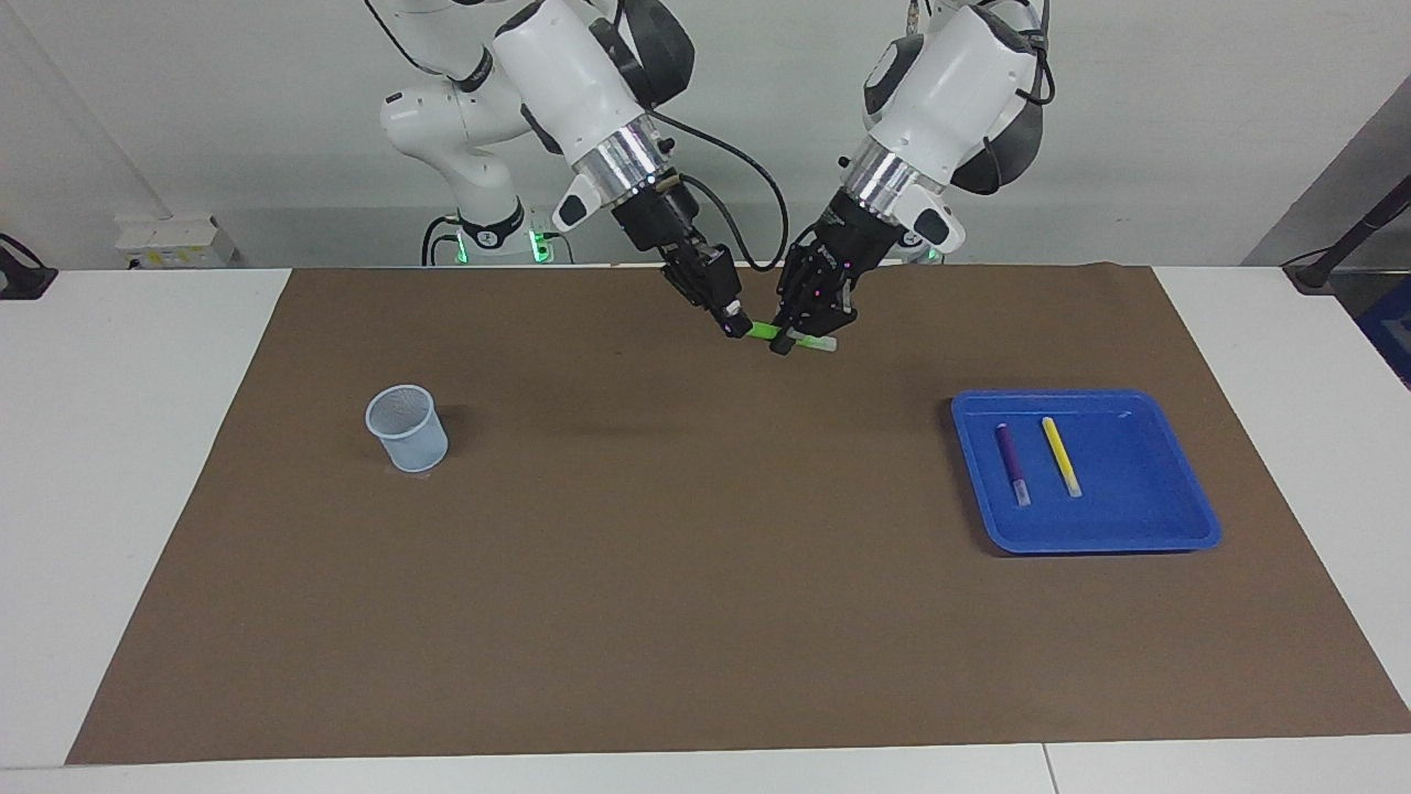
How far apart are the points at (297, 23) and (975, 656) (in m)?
1.781
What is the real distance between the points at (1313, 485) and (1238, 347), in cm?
26.7
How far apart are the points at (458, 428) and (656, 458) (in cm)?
30.8
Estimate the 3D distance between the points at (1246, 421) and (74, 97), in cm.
247.3
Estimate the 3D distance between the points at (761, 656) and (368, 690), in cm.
47.9
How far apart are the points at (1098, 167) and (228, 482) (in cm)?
211.0
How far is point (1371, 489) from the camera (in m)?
1.011
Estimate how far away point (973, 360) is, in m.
1.124
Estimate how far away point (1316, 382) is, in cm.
112.9
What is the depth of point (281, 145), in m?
1.692
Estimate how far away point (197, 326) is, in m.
1.136
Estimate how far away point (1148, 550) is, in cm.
93.2
